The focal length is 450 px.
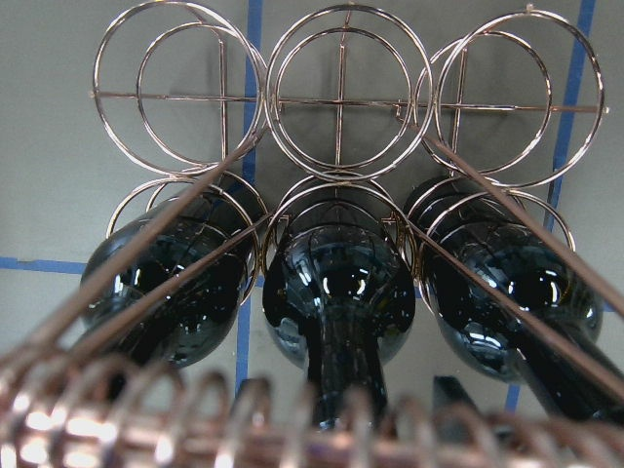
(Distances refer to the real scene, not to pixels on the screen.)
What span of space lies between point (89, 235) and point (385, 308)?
278 millimetres

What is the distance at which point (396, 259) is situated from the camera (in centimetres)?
20.5

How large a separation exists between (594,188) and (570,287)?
212 mm

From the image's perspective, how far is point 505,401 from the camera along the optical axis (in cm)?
39.7

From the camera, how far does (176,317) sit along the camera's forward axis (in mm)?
181

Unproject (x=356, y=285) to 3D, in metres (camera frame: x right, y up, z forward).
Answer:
(0.016, -0.022, 0.187)

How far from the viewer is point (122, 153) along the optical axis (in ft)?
1.146

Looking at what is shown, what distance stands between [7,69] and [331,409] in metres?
0.360

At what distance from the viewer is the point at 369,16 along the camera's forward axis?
12.77 inches

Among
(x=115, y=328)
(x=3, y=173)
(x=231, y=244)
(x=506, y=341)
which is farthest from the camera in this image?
(x=3, y=173)

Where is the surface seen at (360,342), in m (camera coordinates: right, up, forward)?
(0.015, -0.039, 0.158)

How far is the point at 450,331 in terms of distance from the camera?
0.217 meters

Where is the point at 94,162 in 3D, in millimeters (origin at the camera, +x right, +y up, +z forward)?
(-175, 54, 351)

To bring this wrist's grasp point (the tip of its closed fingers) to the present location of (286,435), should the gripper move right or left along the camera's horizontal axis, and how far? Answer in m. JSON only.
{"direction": "left", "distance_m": 0.019}

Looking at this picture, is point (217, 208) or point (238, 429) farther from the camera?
point (217, 208)

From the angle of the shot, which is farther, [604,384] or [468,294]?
[468,294]

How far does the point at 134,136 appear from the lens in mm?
347

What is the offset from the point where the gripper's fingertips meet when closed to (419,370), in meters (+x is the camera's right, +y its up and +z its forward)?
(0.077, -0.060, 0.230)

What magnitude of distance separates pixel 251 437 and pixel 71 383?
5.5 centimetres

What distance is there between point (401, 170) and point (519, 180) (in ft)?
0.304

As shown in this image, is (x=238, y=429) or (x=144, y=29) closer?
(x=238, y=429)

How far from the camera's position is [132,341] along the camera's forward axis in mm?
157

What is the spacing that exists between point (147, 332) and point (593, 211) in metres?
0.345

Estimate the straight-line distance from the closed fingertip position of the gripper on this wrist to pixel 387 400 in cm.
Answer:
2.8

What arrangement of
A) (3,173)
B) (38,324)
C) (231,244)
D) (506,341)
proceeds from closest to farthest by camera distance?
(506,341) < (231,244) < (3,173) < (38,324)

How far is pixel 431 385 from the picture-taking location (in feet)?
1.291

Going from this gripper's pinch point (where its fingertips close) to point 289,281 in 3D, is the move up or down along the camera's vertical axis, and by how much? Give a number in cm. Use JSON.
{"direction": "up", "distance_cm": 3.8}
